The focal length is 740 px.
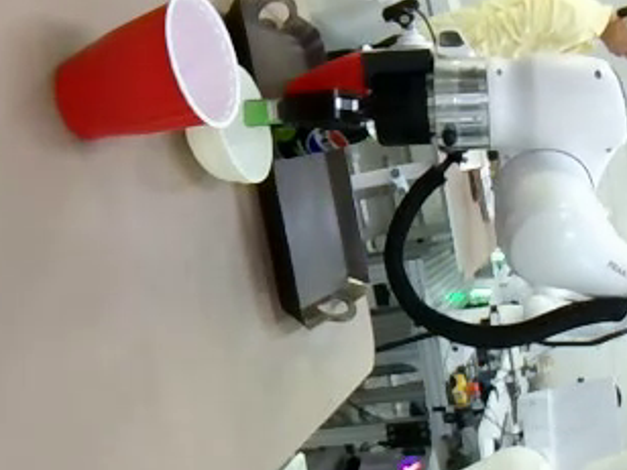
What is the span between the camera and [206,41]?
502 mm

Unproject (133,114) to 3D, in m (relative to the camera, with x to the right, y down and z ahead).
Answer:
(-0.121, -0.083, 0.486)

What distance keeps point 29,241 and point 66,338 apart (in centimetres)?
7.5

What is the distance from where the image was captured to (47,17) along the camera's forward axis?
1.749ft

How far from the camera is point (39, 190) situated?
49.6 centimetres

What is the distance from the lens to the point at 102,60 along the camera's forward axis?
48.6 cm

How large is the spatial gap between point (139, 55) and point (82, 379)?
0.230m

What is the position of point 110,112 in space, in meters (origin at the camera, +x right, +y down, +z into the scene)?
(-0.138, -0.086, 0.492)

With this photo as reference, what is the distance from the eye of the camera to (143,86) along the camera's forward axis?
467mm

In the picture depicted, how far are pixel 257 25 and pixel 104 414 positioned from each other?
51.1 centimetres

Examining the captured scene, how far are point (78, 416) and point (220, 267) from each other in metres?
0.275

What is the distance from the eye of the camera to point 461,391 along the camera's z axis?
2.496m

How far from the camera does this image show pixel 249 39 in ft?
2.714

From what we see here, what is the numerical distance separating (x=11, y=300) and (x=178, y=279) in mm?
221

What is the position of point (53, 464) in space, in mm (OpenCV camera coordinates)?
(-174, 152, 457)

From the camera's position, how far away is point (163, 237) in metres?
0.651

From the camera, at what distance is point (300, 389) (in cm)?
87.3
